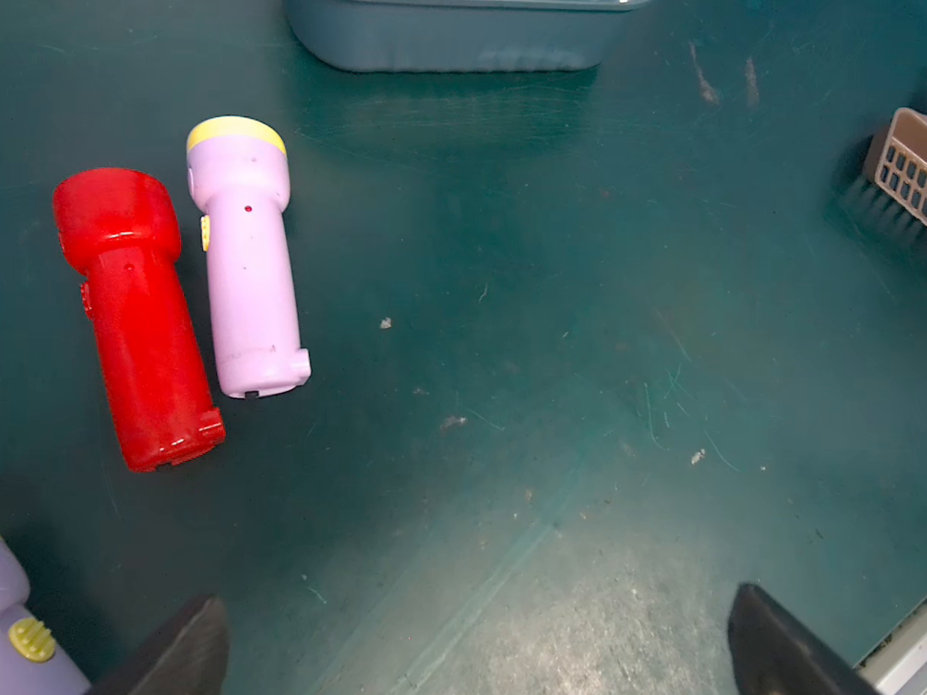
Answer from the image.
Tip to tip, the red flashlight near x=117, y=221 measures about 11.9 centimeters.
Checking the blue-grey storage box near x=371, y=30 against the red flashlight near x=117, y=221, the farther from the camera turns out to be the blue-grey storage box.
The distance separating the brown scoop near x=920, y=165 and the blue-grey storage box near x=371, y=30 is roughly 41.1 centimeters.
